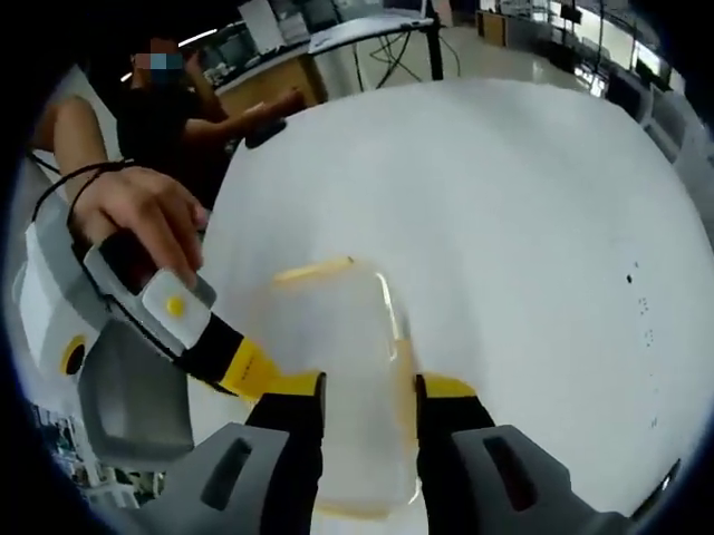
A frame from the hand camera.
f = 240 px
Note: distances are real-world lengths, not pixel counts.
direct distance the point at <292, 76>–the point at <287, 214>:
1.595 metres
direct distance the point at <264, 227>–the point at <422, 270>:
0.210 metres
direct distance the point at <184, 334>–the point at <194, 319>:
0.008 metres
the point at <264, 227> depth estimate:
0.293 metres
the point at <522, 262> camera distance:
0.196 metres
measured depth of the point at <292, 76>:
1.160 metres
